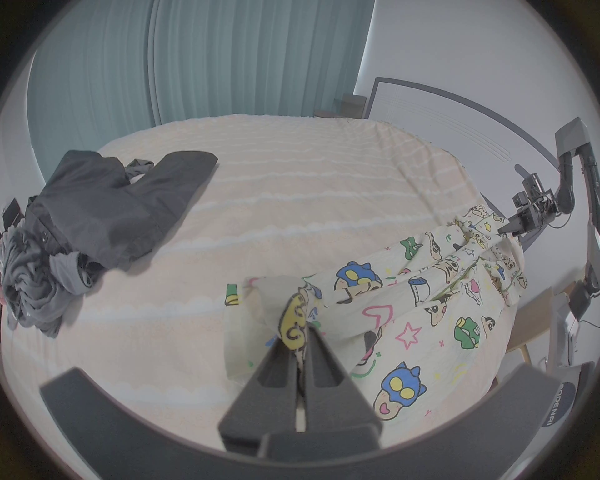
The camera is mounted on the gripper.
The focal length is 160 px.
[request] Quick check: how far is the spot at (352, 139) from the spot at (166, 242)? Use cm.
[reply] 77.7 cm.
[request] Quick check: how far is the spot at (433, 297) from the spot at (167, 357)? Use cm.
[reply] 25.3 cm.
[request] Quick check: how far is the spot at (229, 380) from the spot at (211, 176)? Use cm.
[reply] 32.1 cm.
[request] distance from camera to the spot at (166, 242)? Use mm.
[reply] 169 mm.
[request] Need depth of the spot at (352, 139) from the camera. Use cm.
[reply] 64.4 cm.
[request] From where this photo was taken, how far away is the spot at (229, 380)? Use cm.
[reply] 9.5 cm.
